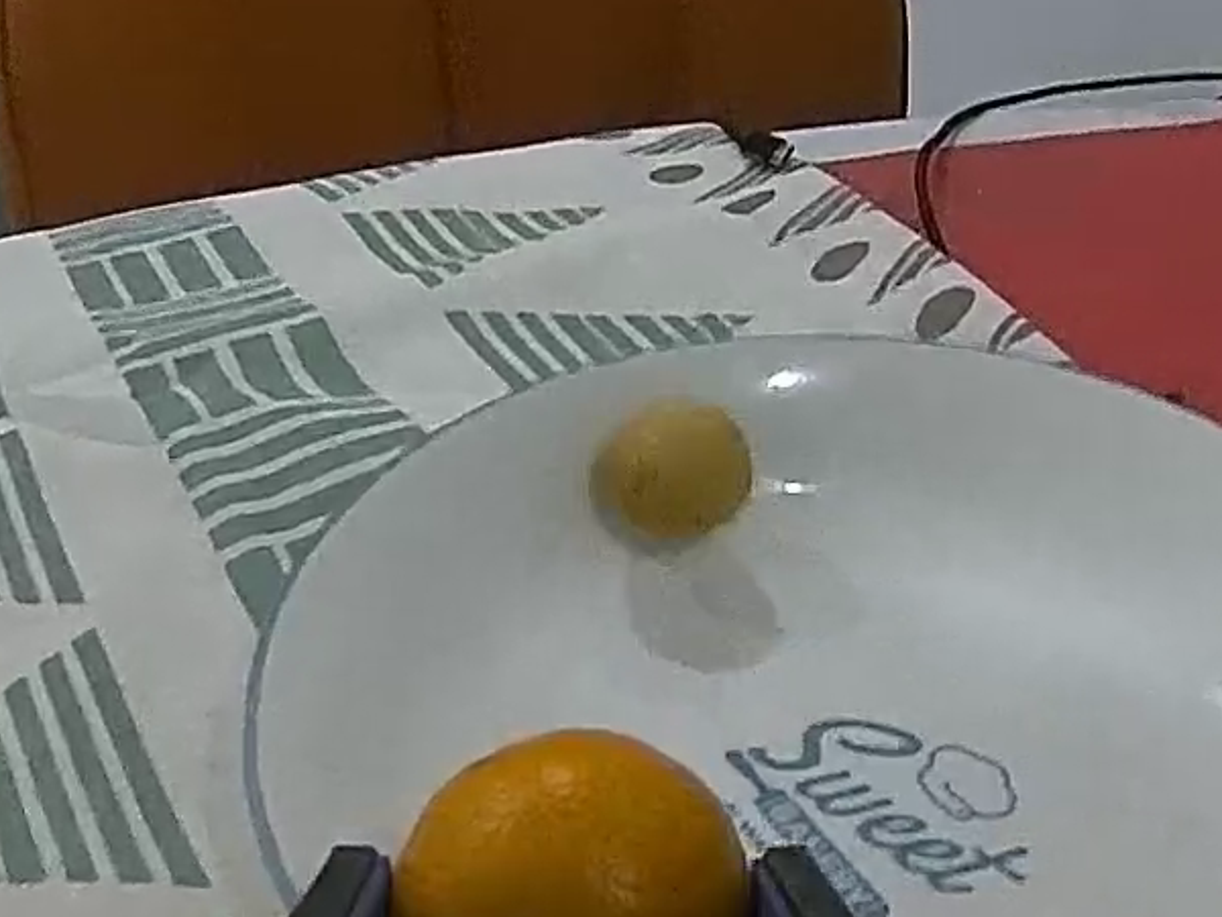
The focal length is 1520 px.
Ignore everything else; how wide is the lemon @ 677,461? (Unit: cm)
3.1 cm
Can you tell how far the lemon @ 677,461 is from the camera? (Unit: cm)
29.3 cm
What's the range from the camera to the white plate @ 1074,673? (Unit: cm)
27.9 cm
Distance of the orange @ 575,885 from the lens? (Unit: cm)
13.4 cm
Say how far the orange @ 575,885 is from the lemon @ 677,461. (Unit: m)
0.166 m
